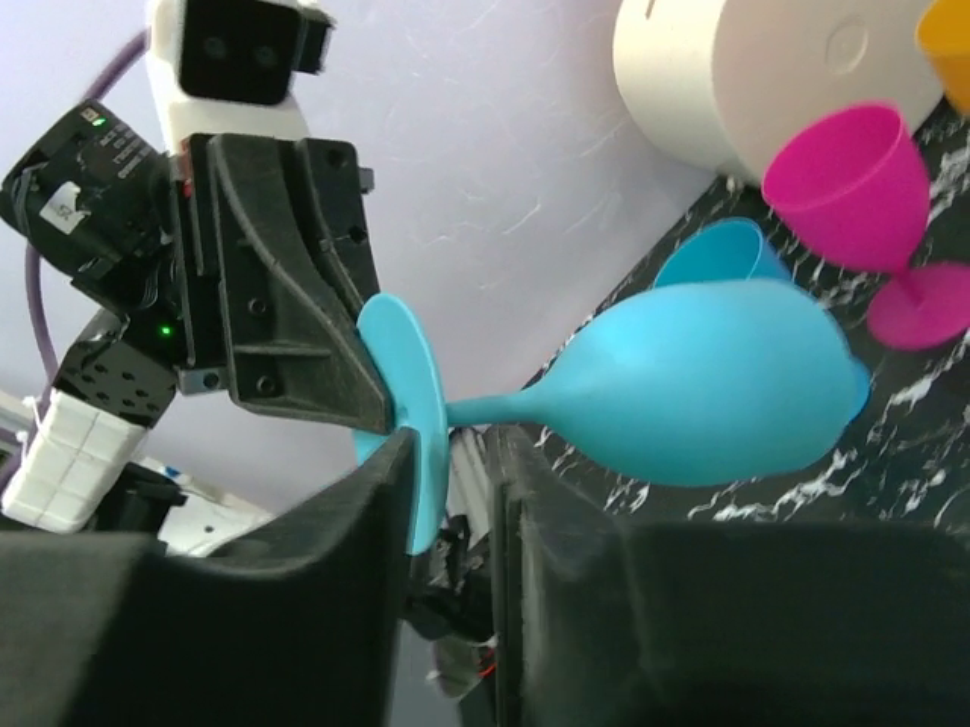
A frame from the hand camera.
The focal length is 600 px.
**Shifting the blue disc at pixel 391,333 which way, right or left in the camera view, would widen the horizontal gap between it and the blue cup at pixel 729,250?**
Left.

**To slide the blue disc at pixel 391,333 away from the blue cup at pixel 729,250, which way do I push it, left or right, from the camera's view?**
Left.

